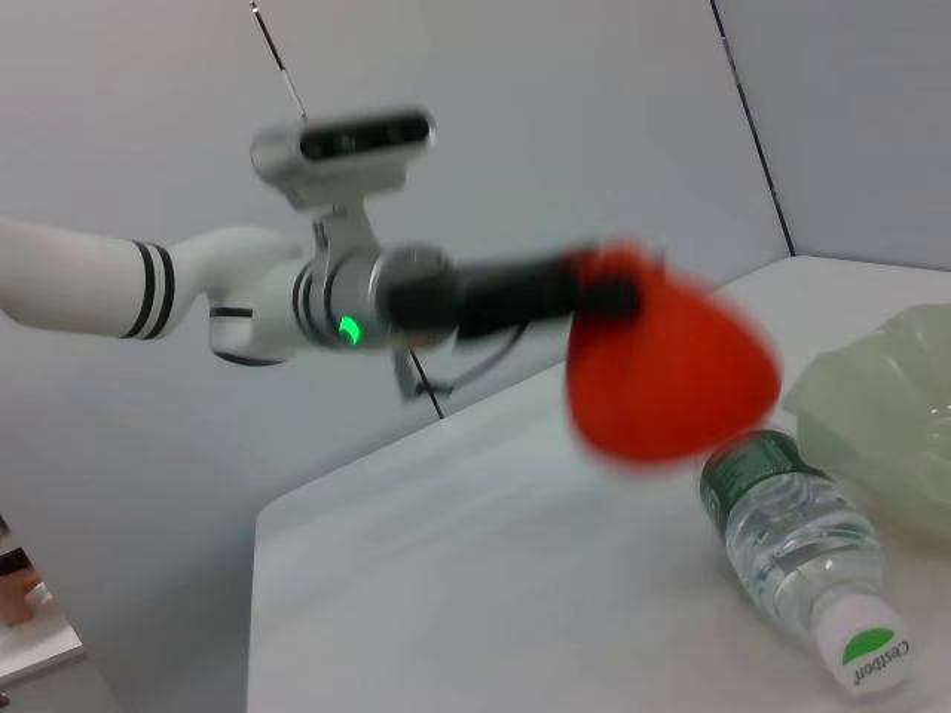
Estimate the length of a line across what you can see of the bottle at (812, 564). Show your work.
Real size: about 5.8 cm
Opposite edges: (752, 601), (872, 529)
Size in pixels = sqrt((872 - 752)^2 + (601 - 529)^2) = 140 px
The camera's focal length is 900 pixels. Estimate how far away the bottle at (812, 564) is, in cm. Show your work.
Depth = focal length * real size / size in pixels = 900 * 5.8 / 140 = 37.3 cm
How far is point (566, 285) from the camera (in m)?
0.40
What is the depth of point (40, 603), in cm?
126.0
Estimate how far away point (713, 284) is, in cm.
91.0
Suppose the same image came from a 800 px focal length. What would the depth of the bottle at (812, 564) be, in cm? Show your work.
Depth = focal length * real size / size in pixels = 800 * 5.8 / 140 = 33.1 cm
